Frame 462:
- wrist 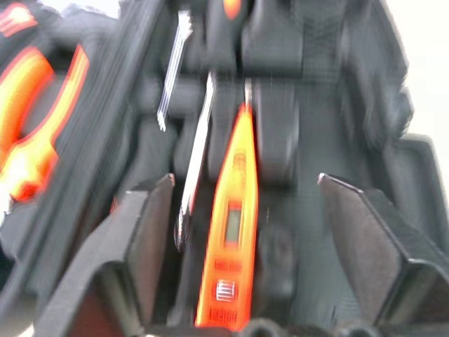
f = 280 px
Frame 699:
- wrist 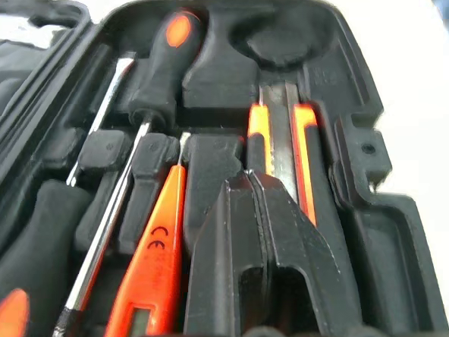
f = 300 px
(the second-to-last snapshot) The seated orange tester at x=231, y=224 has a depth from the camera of 0.103 meters.
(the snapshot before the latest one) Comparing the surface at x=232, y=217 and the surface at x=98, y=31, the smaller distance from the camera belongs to the surface at x=232, y=217.
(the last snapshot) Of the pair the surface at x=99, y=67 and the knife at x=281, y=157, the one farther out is the surface at x=99, y=67.
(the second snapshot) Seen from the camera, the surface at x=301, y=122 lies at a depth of 0.127 meters.
